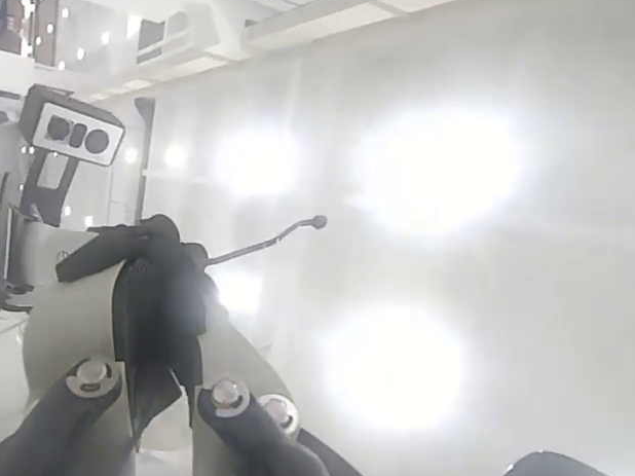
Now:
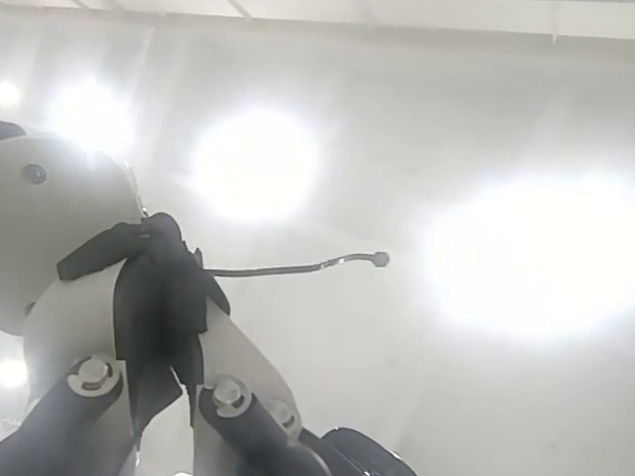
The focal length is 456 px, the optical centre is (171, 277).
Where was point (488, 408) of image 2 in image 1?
out of view
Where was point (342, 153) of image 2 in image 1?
[557, 128]
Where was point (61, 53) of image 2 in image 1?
[216, 109]
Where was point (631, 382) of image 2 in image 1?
out of view
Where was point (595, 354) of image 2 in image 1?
out of view
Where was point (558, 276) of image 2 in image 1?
out of view
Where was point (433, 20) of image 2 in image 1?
out of view
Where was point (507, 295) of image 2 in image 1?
out of view
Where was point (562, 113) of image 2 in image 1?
out of view
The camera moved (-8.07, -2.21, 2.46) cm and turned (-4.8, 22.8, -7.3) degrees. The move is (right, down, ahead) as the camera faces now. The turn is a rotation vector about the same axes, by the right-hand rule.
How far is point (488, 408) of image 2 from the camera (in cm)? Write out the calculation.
Match in image 1: out of view, so can't triangulate
Depth ≈ 416.6 cm
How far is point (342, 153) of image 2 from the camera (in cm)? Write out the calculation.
Match in image 1: (557, 128)
Lens distortion: small
Corrected for the turn = (557, 128) rotated by (4.8, -22.8, 7.3) degrees = (333, 152)
Shift in x = 333 - 342 = -9 px, too small to triangulate
Depth ≈ 433.0 cm
